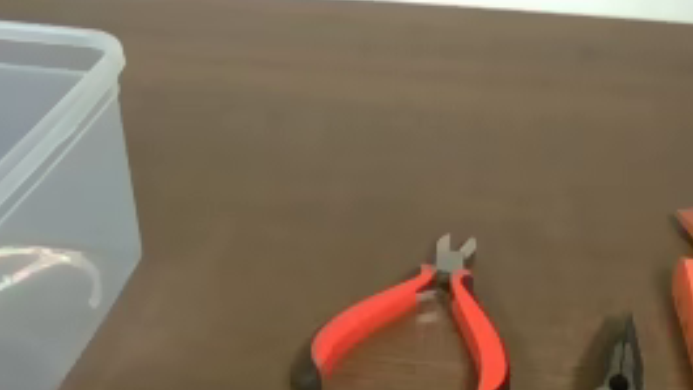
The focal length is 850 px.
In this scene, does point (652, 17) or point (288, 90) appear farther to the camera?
point (652, 17)

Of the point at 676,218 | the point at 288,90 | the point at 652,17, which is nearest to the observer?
the point at 676,218

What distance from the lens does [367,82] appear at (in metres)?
0.52

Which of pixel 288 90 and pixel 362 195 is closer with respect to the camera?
pixel 362 195

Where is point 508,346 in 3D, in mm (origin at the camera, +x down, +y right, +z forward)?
(60, 65, 330)

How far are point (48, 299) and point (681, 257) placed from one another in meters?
0.26

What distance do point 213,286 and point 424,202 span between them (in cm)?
11.1

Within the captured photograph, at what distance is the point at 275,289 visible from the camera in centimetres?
36.7

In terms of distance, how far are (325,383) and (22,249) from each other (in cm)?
11.5

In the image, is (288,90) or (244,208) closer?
(244,208)

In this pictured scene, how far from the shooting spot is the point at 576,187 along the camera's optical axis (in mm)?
422

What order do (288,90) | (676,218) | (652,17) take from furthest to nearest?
(652,17) → (288,90) → (676,218)

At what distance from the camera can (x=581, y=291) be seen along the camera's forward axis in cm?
35.5

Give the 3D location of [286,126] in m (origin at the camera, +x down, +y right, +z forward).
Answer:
(-0.037, -0.031, 0.483)

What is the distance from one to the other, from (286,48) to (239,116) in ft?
0.30

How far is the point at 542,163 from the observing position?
0.44m

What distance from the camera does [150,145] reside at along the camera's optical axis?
0.47 m

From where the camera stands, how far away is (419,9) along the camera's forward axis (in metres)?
0.61

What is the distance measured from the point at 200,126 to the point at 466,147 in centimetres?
14.8

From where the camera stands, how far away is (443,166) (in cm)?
44.3

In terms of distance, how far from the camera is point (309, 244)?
1.287 ft

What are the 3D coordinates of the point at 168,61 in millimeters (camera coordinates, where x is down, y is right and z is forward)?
(-82, -108, 553)

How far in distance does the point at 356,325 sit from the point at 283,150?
0.506 feet
